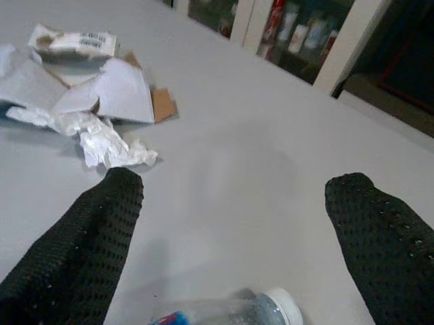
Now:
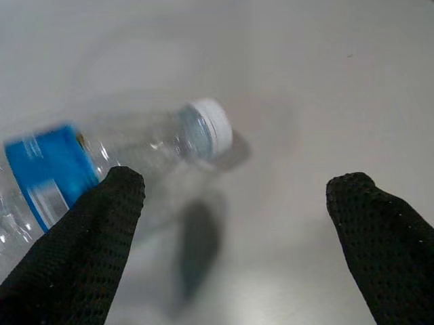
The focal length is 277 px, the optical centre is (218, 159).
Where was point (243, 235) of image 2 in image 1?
out of view
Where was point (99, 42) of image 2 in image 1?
[195, 205]
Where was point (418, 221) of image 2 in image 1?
on the gripper
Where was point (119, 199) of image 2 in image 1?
on the gripper
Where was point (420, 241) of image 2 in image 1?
on the gripper
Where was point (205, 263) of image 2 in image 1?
out of view
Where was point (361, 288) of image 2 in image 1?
on the gripper
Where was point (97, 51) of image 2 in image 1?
[194, 213]
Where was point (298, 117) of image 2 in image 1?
hidden
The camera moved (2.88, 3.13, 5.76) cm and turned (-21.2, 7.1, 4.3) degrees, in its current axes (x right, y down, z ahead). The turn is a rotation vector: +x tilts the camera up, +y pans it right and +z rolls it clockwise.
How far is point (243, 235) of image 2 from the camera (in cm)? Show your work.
Match in image 1: out of view, so can't triangulate
Depth ≈ 15.3 cm
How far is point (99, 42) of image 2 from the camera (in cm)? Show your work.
Match in image 1: (195, 205)
Lens distortion: small
Without the rotation = (195, 205) rotated by (21.2, -7.1, -4.3) degrees = (159, 104)
Disparity in y = 104 - 42 = 62 px
Pixels from centre = 104 - 159 = -55 px
Depth = (focal length * move down - pixels from centre * move ahead) / disparity = (277 * 3.13 - (-55) * 5.76) / 62 = (867.01 - (-316.8)) / 62 = 1183.81 / 62 = 19.1 cm
